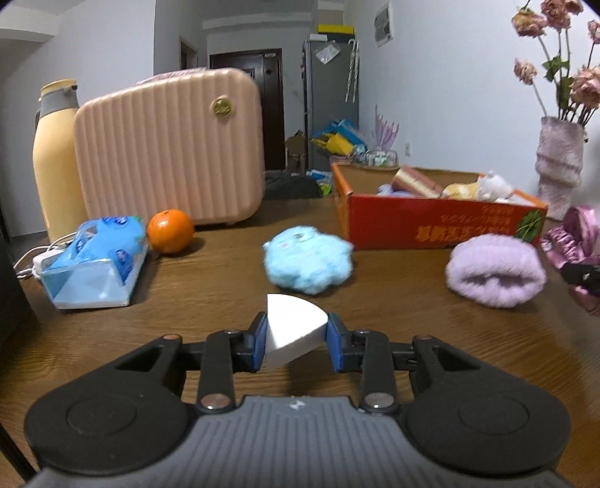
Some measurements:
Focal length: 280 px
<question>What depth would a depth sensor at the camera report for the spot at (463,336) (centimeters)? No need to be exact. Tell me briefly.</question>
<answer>Roughly 20 cm from the viewpoint.</answer>
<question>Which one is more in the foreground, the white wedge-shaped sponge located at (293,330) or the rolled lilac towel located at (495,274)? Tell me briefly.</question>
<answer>The white wedge-shaped sponge is closer to the camera.</answer>
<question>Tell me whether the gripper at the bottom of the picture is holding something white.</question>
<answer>Yes, a white wedge-shaped object is between its blue-tipped fingers.</answer>
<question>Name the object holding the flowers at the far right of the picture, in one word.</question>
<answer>Vase</answer>
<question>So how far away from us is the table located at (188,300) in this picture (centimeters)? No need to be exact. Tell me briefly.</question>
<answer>It's about 25 cm away.</answer>
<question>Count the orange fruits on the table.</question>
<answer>There is one orange fruit on the table.</answer>
